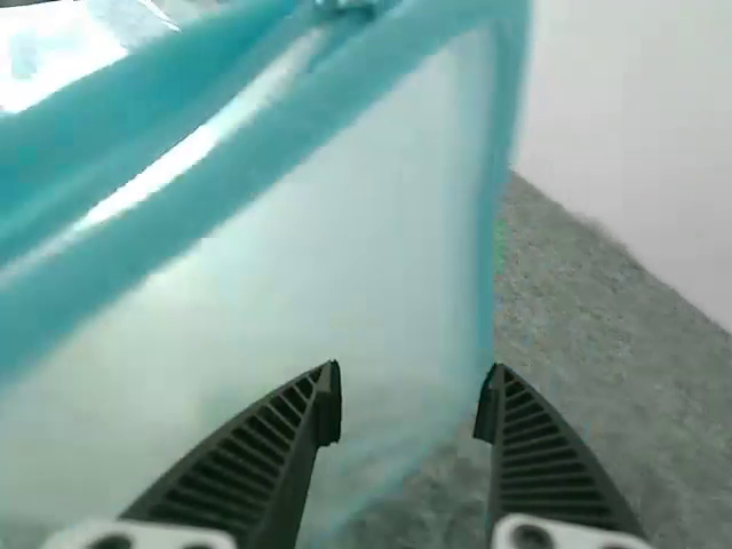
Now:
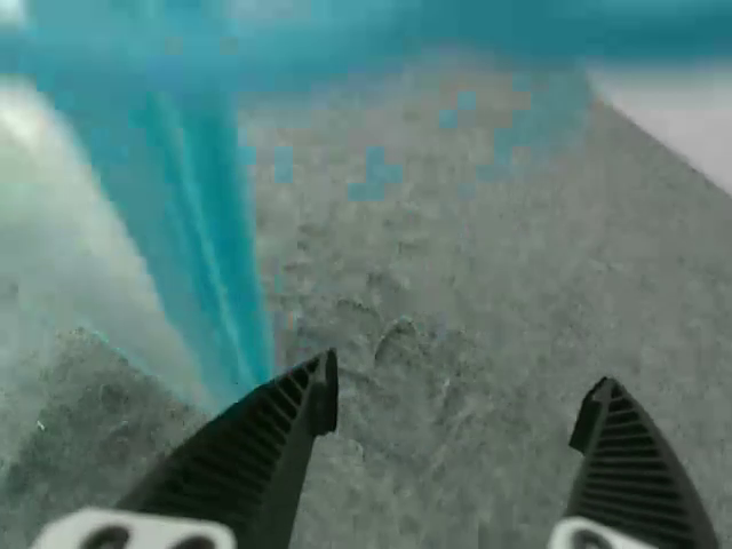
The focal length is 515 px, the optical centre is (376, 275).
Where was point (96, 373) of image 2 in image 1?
hidden
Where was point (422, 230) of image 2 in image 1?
hidden
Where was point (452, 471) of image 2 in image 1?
out of view
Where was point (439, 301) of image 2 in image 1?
hidden
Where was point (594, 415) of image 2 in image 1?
on the gripper
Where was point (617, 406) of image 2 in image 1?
on the gripper
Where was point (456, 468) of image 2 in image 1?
out of view
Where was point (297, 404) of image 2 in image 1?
on the gripper
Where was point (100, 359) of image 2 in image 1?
hidden
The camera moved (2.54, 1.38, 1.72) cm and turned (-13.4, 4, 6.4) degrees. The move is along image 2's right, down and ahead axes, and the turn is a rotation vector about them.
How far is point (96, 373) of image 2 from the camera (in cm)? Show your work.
Match in image 1: hidden, so can't triangulate
Depth ≈ 27.5 cm
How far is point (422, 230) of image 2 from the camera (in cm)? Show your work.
Match in image 1: hidden, so can't triangulate
Depth ≈ 34.7 cm
